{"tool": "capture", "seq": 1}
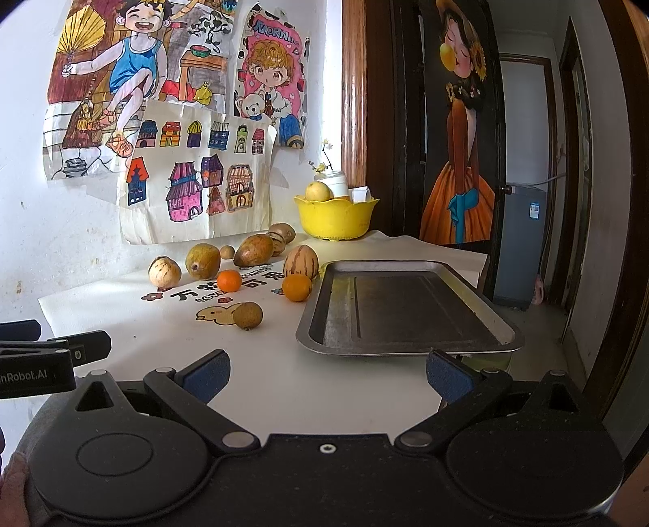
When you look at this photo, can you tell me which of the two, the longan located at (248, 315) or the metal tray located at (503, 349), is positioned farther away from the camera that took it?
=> The longan
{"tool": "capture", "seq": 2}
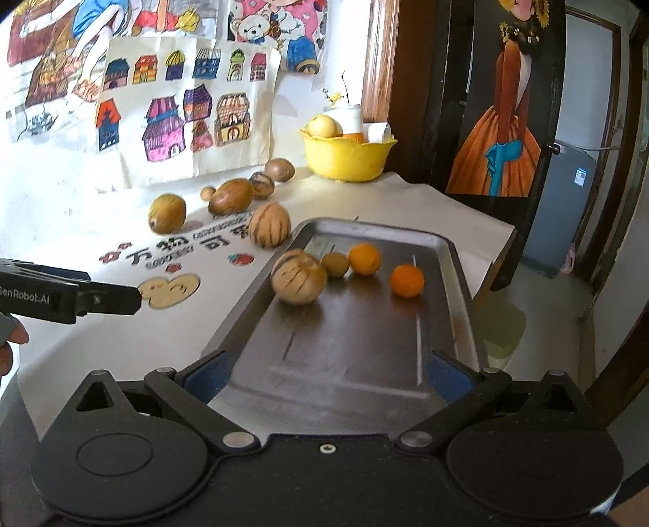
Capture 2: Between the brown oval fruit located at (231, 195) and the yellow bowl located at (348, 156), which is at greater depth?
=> The yellow bowl
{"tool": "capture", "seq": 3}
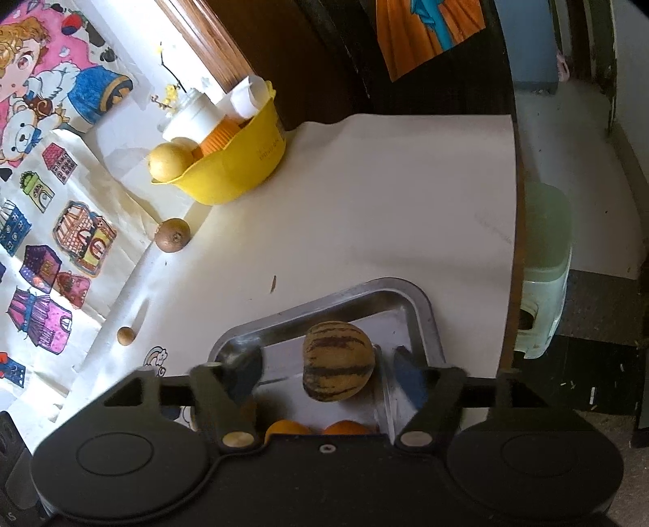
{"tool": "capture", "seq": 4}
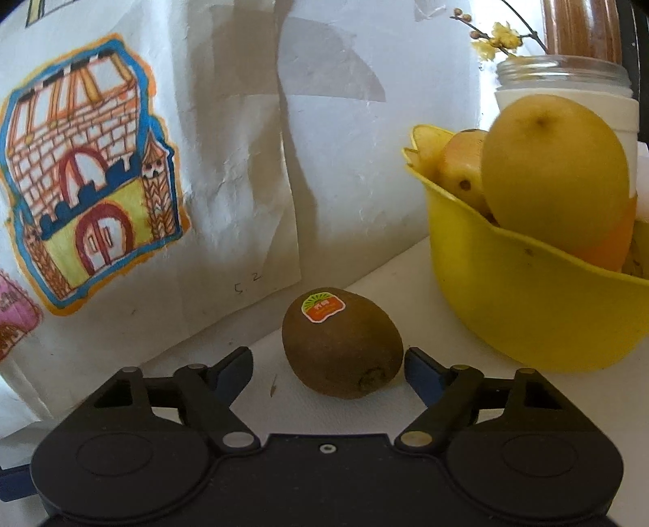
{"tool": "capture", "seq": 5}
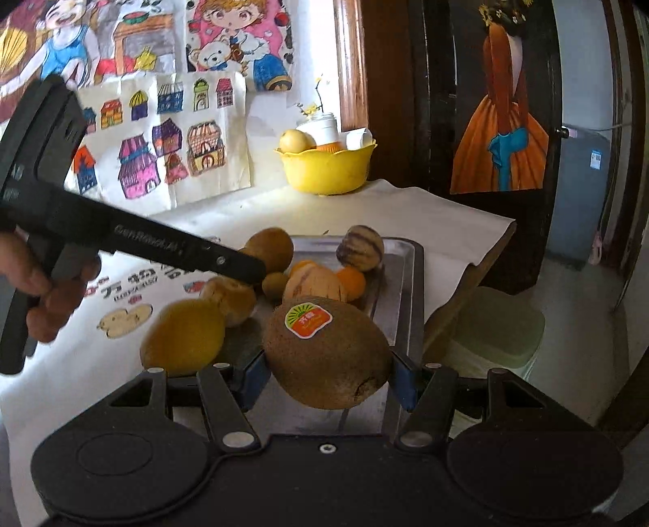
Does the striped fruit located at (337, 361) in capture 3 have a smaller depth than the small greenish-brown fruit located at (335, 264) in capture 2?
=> Yes
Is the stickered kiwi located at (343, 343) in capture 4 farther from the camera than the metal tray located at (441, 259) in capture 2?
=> No
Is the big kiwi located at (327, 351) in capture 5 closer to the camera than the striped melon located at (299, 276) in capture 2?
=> Yes
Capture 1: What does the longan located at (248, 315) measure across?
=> 27 millimetres
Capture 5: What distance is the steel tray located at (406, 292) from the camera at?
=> 272 millimetres
